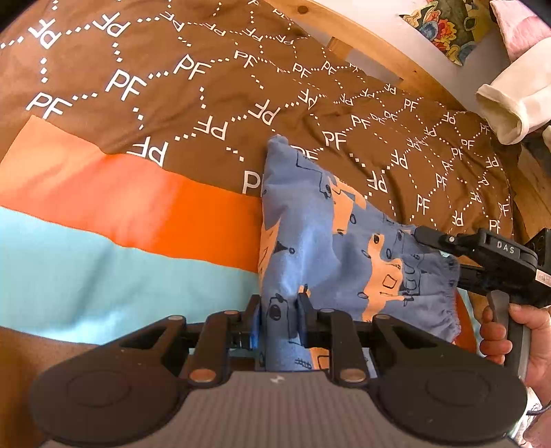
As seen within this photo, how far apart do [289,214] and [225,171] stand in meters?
0.08

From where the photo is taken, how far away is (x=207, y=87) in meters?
0.21

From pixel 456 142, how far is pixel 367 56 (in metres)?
0.26

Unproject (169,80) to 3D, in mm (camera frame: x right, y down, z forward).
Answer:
(-99, -143, 183)

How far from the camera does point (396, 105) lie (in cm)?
42.3

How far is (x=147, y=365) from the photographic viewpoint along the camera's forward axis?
0.06m

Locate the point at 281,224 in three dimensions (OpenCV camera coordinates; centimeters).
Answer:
(0.2, -0.9, 17.0)

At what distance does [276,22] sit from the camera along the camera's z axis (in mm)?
299

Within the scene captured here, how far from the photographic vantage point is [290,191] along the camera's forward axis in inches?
7.37

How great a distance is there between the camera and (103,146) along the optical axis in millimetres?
141

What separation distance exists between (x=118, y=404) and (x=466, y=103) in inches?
34.83

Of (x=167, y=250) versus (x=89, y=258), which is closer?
(x=89, y=258)

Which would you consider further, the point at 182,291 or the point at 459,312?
the point at 459,312

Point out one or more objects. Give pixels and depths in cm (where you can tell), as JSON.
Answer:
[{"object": "gathered waistband", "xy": [444, 296], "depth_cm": 20.0}, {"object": "pants", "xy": [331, 241]}, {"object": "cream cloth", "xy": [510, 107]}]

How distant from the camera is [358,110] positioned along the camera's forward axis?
0.36 meters

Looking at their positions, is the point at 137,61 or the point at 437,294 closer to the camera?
the point at 137,61

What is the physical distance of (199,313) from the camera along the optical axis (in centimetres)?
14.3

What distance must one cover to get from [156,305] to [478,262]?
272mm
